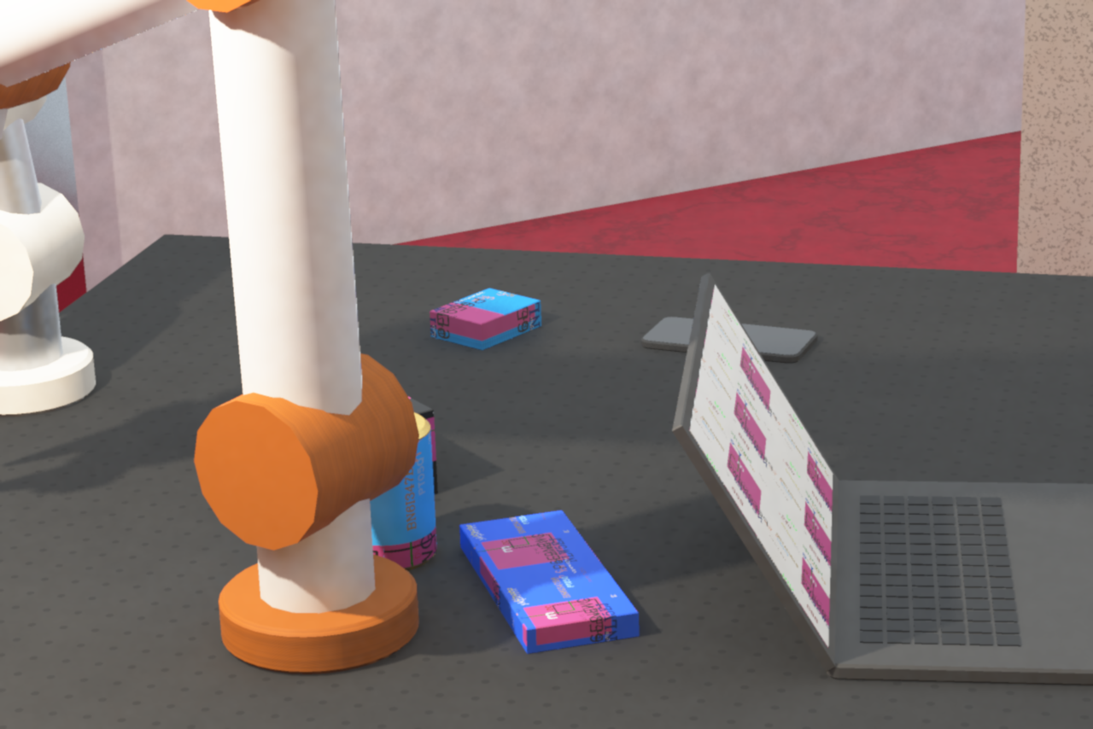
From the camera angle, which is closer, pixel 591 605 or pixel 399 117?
pixel 591 605

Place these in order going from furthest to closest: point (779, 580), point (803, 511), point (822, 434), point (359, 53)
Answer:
point (359, 53), point (822, 434), point (803, 511), point (779, 580)

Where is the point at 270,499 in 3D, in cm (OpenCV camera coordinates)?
(-19.1, 9.4, 173.1)

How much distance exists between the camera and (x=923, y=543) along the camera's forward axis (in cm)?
190.8

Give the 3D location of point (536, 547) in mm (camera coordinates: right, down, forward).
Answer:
(-7, 140, 1907)

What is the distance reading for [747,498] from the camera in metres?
1.73

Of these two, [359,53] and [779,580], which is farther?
[359,53]

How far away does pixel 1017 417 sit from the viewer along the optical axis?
2183mm

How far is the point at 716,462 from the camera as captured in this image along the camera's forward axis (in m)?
1.71

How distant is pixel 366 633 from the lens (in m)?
1.76

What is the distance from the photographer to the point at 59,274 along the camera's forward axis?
2280 millimetres

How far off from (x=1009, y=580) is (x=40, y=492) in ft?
2.65

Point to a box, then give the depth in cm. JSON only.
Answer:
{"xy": [485, 318], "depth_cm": 239.8}

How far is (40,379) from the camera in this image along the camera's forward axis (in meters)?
2.26

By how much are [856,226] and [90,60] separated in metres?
1.53

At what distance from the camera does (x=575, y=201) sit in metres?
5.13

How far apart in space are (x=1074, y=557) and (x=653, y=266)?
837 mm

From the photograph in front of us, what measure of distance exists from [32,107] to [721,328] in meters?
0.71
